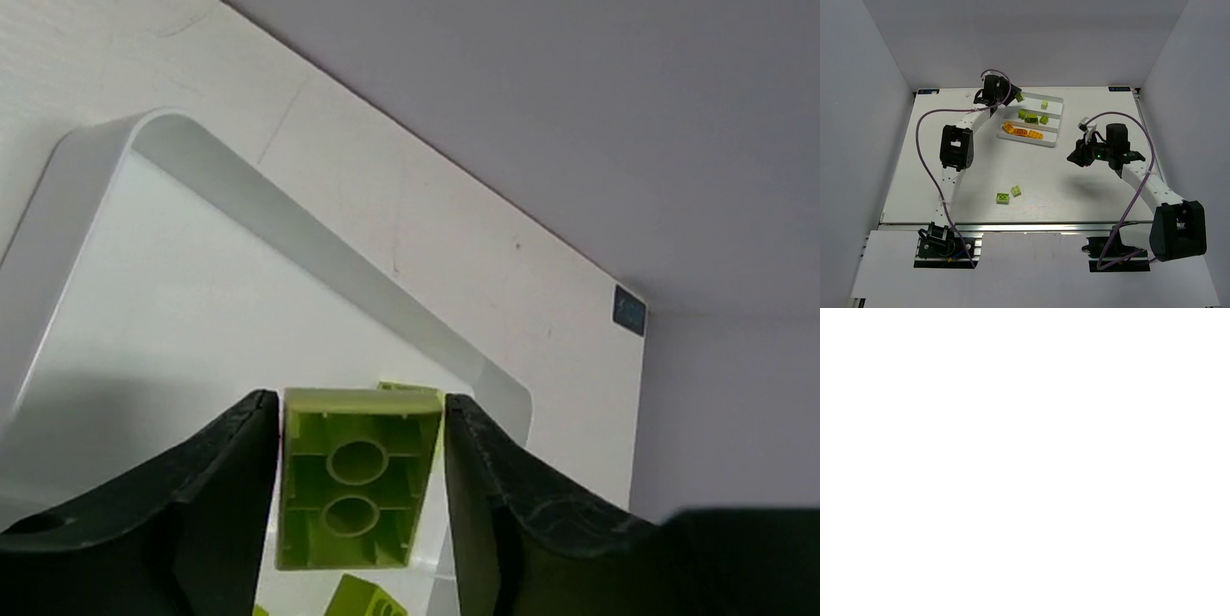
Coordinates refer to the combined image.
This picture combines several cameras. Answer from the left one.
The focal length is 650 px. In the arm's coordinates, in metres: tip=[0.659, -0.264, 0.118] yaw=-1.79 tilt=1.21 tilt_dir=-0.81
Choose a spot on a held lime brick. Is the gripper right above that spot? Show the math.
Held lime brick: at (359, 485)
Where the gripper would land: (359, 406)
Gap right in the image ~ -0.003 m
Gap up in the image ~ -0.017 m
Image right, in the arm's axes = (cos(yaw), sin(yaw)) = (cos(-1.79), sin(-1.79)) = (-0.217, -0.976)
Image up, in the arm's axes = (-sin(yaw), cos(yaw)) = (0.976, -0.217)
Move = gap right * image right + gap up * image up = -0.003 * (-0.217, -0.976) + (-0.017) * (0.976, -0.217) = (-0.016, 0.007) m
Target = tip + move = (0.659, -0.264) + (-0.016, 0.007) = (0.643, -0.257) m
Distance to move = sqrt((-0.016)**2 + 0.007**2) = 0.017 m
Lined up (within 0.02 m)? 0.017 < 0.02, so yes
